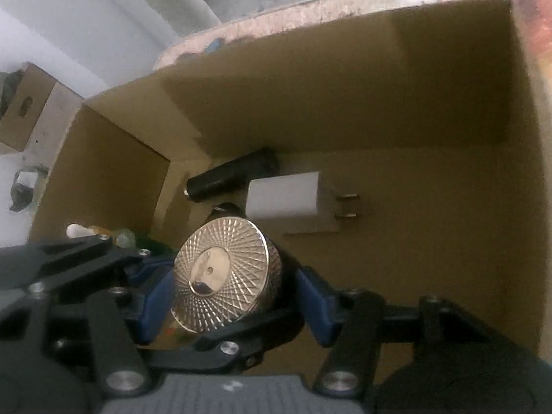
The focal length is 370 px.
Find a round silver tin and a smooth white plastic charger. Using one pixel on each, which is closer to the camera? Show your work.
Round silver tin: pixel (227, 275), depth ~ 12.6 cm
Smooth white plastic charger: pixel (287, 205), depth ~ 21.3 cm
Compare the depths: 12.6 < 21.3
Closer: round silver tin
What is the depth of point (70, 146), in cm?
28.3
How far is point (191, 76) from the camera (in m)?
0.22
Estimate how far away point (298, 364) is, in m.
0.21
